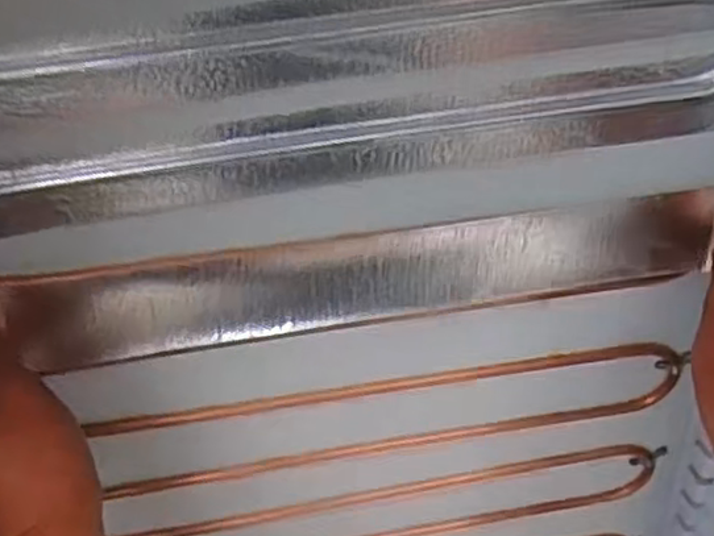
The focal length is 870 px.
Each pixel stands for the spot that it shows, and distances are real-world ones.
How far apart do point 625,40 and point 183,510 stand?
0.459m

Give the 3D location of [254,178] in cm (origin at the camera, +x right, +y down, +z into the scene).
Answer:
(-5.5, -4.8, 46.9)

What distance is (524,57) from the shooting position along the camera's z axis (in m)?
0.449

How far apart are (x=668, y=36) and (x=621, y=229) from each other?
11.3cm

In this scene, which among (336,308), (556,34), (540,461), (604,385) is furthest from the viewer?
(540,461)

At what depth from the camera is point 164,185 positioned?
460mm

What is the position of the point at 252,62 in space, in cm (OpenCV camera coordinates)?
(-5.2, -10.1, 43.0)

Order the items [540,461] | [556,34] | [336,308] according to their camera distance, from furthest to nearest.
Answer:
[540,461] → [336,308] → [556,34]

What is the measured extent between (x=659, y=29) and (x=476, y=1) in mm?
104

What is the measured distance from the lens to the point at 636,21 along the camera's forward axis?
454 mm

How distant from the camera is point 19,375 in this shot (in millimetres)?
405

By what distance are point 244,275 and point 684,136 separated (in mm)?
265

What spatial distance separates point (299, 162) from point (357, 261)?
0.214 ft

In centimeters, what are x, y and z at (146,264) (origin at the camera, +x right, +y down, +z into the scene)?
(-11.2, -0.2, 46.3)

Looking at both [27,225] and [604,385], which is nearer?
[27,225]

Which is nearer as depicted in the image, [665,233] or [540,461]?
[665,233]

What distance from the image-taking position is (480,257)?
0.498 metres

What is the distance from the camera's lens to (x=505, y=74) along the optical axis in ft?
1.485

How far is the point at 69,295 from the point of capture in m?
0.457

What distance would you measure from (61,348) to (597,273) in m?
0.309

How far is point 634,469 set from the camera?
28.03 inches

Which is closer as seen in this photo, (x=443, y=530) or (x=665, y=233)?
(x=665, y=233)

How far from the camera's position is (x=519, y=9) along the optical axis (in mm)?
435
